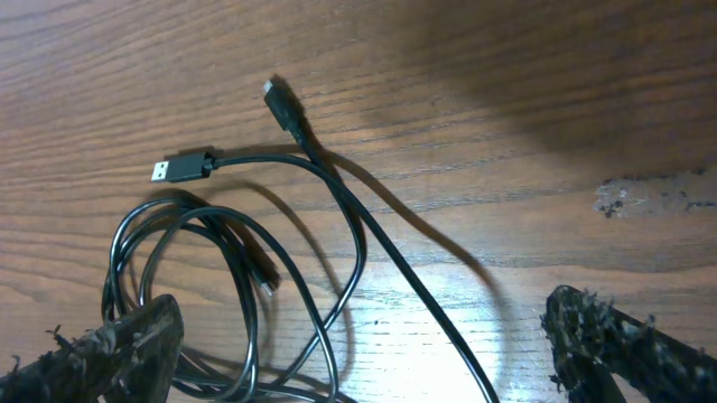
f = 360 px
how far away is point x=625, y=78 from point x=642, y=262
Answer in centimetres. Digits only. 7.2
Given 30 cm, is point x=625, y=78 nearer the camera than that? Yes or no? yes
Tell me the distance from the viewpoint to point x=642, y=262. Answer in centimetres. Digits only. 14.2
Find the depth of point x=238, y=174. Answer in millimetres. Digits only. 203
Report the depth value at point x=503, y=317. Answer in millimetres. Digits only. 163
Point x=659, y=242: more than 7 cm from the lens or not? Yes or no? yes
